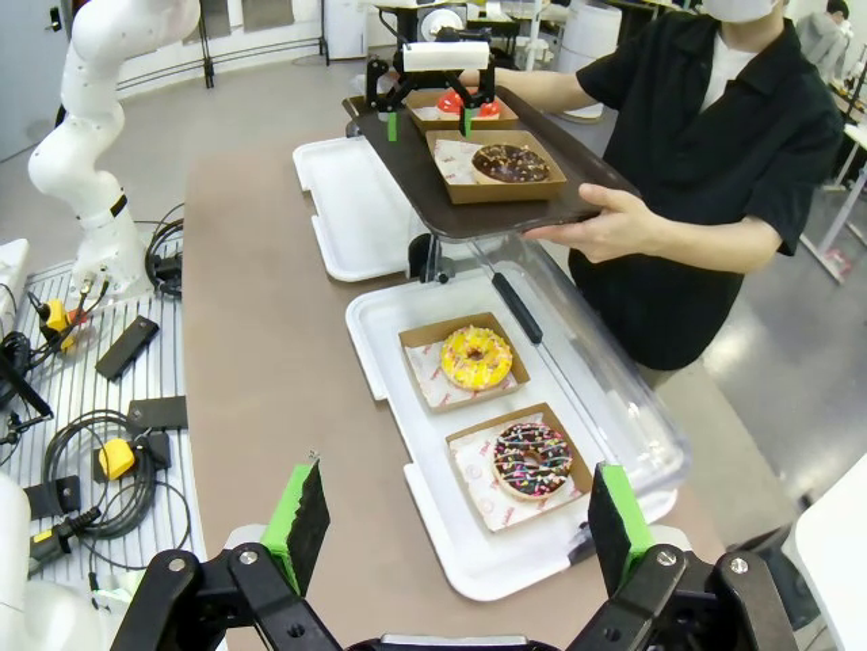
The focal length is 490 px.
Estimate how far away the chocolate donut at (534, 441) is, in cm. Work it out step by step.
Actual size ≈ 9.3 cm
Edge pixels: (493, 461), (572, 461)
Size in pixels = 572 − 493 = 79 px
Depth = focal length × actual size / size in pixels = 490 × 9.3 / 79 = 57.7 cm
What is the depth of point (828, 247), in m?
2.425
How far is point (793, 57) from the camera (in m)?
0.437
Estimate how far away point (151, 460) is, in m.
0.679
